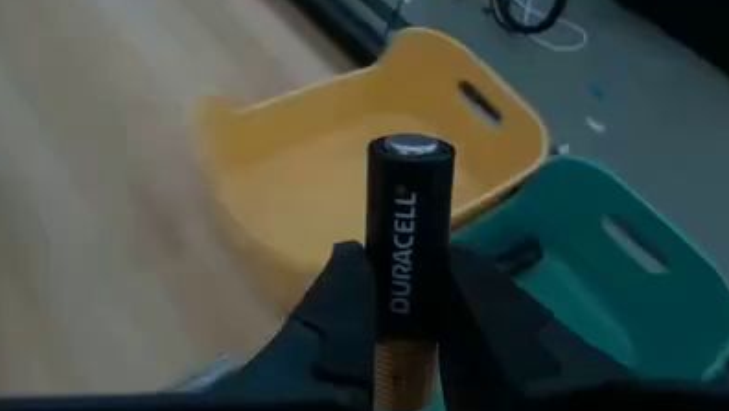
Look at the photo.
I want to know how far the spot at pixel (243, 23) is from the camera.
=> 0.377 meters
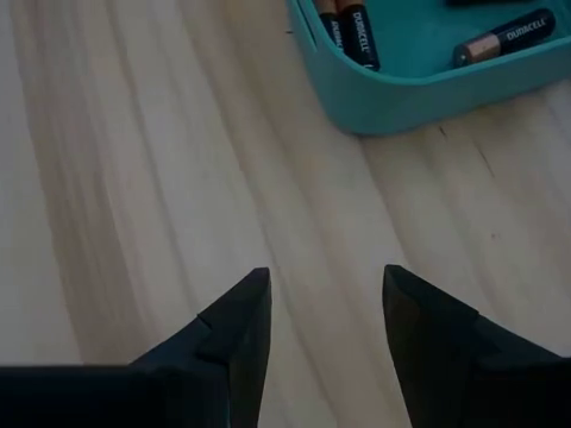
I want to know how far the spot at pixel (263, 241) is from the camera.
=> 0.169 meters
